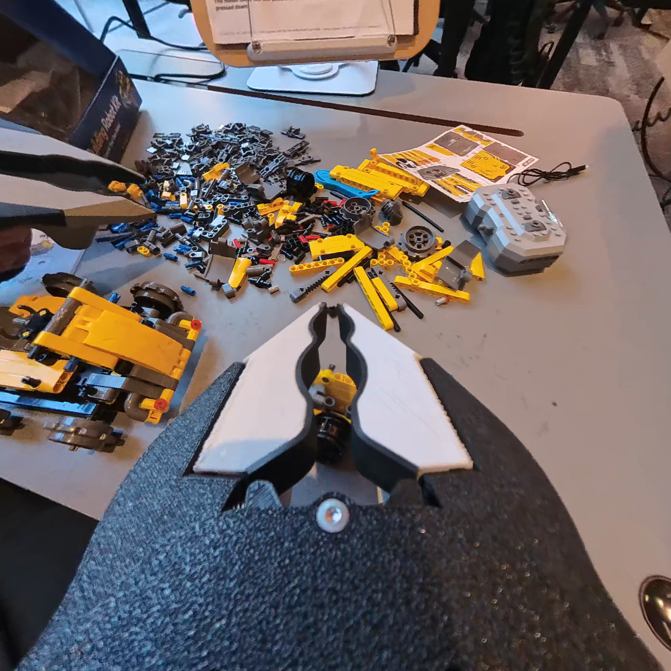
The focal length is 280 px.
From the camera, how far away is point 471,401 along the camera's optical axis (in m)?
0.081

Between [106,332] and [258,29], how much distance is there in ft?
1.539

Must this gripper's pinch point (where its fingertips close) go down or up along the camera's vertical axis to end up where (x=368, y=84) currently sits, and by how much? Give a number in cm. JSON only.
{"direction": "up", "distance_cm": 42.5}

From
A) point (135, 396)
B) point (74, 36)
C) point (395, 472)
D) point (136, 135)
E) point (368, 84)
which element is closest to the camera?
point (395, 472)

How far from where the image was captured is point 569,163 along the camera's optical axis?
0.353 m

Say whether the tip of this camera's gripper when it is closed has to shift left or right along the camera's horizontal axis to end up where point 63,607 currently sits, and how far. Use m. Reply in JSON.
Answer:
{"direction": "left", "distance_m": 0.042}

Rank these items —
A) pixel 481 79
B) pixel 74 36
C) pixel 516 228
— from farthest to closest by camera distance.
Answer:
1. pixel 481 79
2. pixel 74 36
3. pixel 516 228

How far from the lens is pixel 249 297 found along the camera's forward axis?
0.891 feet

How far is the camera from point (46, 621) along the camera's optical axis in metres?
0.231

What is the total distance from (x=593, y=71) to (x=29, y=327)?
3.454 m

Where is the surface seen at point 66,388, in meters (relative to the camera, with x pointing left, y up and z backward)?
(0.195, -0.038, -0.204)

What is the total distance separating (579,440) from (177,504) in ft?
0.857

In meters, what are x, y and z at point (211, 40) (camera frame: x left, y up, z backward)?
(0.171, 0.407, -0.388)

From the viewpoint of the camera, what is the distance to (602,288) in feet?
0.902

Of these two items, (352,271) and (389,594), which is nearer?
(389,594)

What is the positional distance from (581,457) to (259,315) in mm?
274

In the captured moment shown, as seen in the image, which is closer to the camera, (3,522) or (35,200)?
(35,200)

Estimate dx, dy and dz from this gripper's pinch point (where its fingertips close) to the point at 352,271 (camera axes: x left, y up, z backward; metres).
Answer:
(-0.017, 0.050, -0.130)

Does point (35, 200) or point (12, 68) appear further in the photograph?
point (12, 68)

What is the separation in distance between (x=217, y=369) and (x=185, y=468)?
183 millimetres

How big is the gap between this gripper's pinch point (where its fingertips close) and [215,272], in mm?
178

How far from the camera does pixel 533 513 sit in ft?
0.183

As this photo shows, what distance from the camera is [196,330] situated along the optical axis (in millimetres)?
226

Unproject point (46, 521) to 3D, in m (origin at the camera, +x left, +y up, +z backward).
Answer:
(0.277, -0.179, -0.270)

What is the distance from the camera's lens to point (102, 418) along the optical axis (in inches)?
8.37

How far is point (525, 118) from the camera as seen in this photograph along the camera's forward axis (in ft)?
1.447

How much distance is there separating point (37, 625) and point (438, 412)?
14.89 inches
